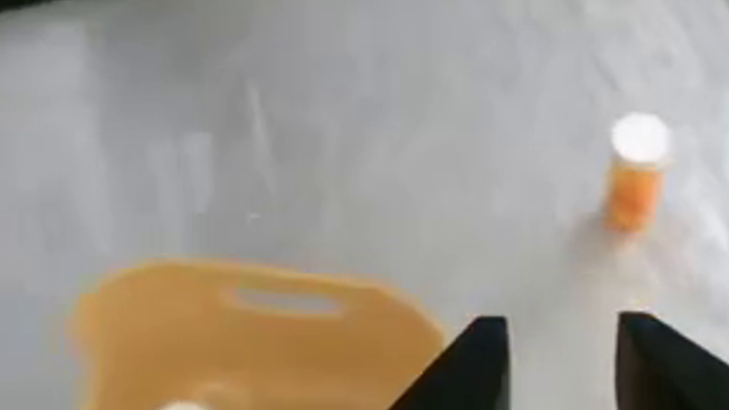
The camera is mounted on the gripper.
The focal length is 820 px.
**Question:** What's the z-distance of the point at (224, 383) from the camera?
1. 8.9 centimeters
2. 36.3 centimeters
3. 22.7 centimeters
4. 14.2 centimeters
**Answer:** 2

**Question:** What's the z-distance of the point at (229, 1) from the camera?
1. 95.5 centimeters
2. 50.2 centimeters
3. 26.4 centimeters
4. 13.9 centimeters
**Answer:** 2

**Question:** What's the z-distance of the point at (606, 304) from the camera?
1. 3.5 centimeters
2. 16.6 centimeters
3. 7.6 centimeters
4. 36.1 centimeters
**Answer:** 4

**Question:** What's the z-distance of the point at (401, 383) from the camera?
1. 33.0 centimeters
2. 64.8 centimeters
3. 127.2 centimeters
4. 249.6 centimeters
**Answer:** 1

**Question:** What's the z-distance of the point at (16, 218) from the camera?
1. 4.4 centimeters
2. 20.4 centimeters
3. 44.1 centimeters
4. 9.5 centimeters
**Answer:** 3

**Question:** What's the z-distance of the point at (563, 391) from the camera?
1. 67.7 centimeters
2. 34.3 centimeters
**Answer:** 2

